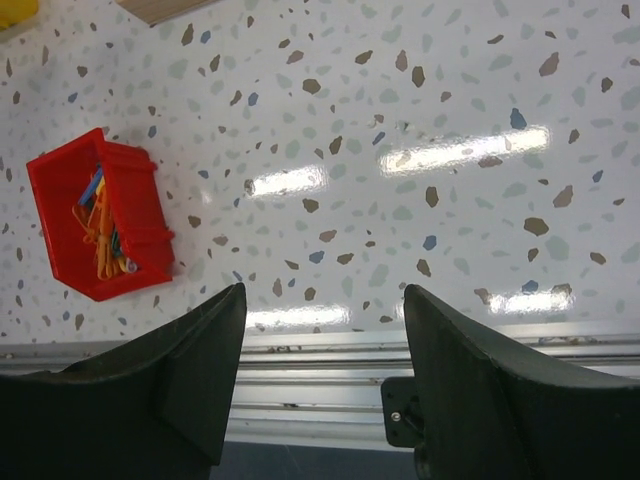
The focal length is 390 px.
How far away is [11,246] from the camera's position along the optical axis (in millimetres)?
589

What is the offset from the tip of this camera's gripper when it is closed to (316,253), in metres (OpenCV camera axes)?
(-0.011, -0.010, 0.284)

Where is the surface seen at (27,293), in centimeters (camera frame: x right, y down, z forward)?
(-45.1, 7.1, 58.4)

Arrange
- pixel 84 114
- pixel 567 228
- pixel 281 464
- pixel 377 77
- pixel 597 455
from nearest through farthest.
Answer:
pixel 597 455, pixel 567 228, pixel 377 77, pixel 281 464, pixel 84 114

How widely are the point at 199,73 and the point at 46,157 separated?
0.661ft

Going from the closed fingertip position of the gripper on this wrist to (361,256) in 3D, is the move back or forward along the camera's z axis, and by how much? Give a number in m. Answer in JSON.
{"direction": "forward", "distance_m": 0.268}

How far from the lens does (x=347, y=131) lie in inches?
16.32

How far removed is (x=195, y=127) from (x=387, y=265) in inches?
11.14

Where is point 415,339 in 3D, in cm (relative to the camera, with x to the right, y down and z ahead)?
(2.9, 3.1, 12.9)

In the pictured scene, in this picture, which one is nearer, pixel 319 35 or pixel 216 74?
pixel 319 35

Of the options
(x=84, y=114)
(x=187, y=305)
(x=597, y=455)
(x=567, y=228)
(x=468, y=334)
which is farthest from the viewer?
(x=84, y=114)

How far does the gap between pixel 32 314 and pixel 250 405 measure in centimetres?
38.0

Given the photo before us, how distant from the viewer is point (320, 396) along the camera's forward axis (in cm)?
43.8

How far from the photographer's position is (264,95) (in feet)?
1.451

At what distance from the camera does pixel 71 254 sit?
0.473 meters

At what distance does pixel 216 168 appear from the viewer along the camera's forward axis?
468mm

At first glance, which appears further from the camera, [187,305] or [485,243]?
[187,305]

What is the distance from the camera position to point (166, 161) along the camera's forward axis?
48.9 centimetres

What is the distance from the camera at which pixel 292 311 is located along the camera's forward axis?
1.465 feet

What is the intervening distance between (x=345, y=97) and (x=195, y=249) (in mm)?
252

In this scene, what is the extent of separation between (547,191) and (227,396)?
0.346 meters

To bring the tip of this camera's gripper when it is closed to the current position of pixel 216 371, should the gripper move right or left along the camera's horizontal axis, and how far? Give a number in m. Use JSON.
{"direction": "left", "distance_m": 0.030}

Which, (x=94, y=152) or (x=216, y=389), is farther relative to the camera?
(x=94, y=152)

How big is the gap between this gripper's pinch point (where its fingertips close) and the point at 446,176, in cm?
27.8

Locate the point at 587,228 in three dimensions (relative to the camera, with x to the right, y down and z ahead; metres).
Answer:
(0.233, -0.016, 0.350)

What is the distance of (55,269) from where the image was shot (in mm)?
453

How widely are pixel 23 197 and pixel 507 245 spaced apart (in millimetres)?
658
